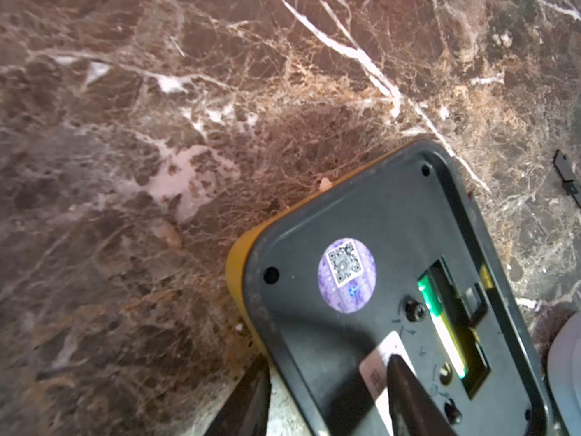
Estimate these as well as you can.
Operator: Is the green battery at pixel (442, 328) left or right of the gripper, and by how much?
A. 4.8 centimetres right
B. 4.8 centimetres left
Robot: A
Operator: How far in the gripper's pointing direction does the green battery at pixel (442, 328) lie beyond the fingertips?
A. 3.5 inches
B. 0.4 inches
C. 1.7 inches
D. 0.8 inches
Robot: D
